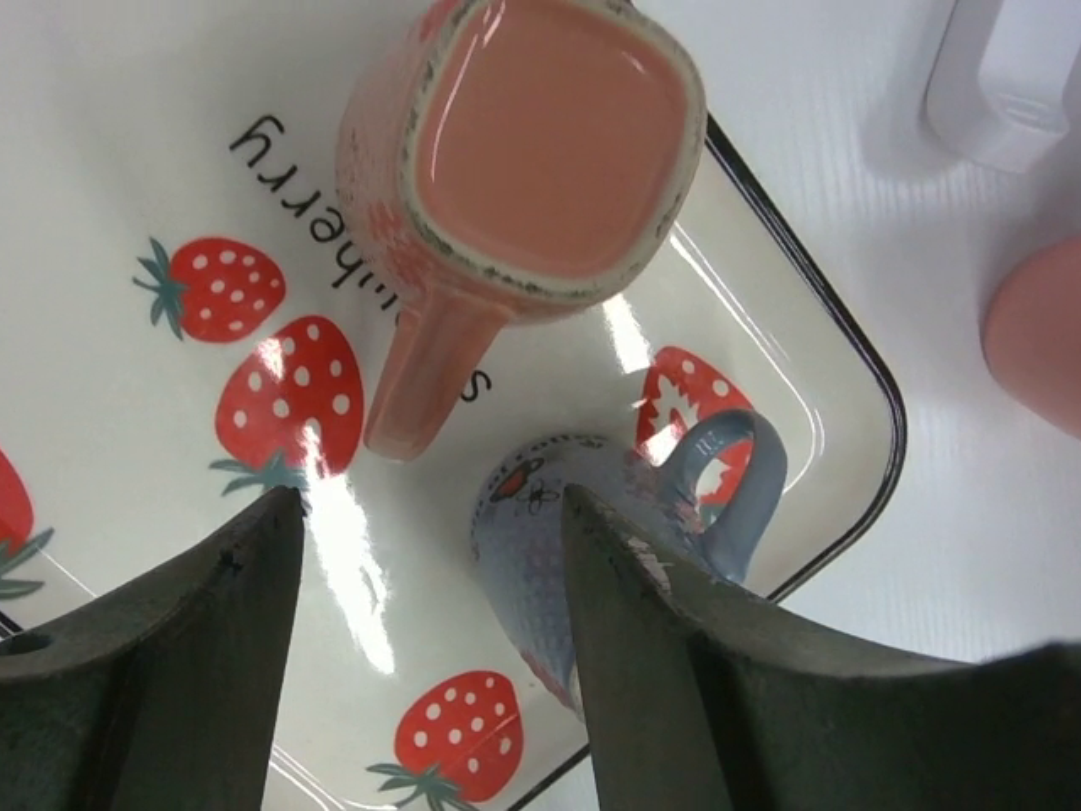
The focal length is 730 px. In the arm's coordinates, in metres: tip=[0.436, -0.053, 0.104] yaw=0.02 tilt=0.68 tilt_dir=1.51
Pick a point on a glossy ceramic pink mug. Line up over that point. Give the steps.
Glossy ceramic pink mug: pixel (546, 144)
Going straight down, the gripper lands at: (415, 409)
Gap right in the picture: about 0.018 m
Gap up in the picture: about 0.066 m
Picture right, in the arm's axes = (cos(yaw), sin(yaw)) = (cos(0.02), sin(0.02)) = (1.000, 0.020)
Picture up, in the arm's axes = (-sin(yaw), cos(yaw)) = (-0.020, 1.000)
Move = gap right * picture right + gap up * picture up = 0.018 * (1.000, 0.020) + 0.066 * (-0.020, 1.000) = (0.017, 0.066) m
New position = tip + move = (0.436, -0.053) + (0.017, 0.066) = (0.453, 0.013) m
Distance to move = sqrt(0.017^2 + 0.066^2) = 0.068 m
Lined up before moving (within 0.02 m)? 0.068 >= 0.02, so no
